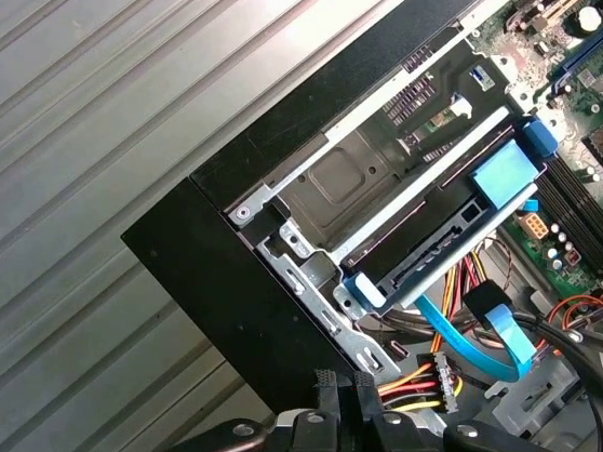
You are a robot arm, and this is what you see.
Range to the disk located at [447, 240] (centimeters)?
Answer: 19.2 centimeters
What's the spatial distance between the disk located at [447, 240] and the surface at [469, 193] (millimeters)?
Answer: 24 millimeters
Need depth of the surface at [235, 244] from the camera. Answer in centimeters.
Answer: 16.6 centimeters
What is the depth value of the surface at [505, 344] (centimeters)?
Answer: 15.9 centimeters
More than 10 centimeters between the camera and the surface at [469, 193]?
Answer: yes
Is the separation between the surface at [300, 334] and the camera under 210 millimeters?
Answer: yes
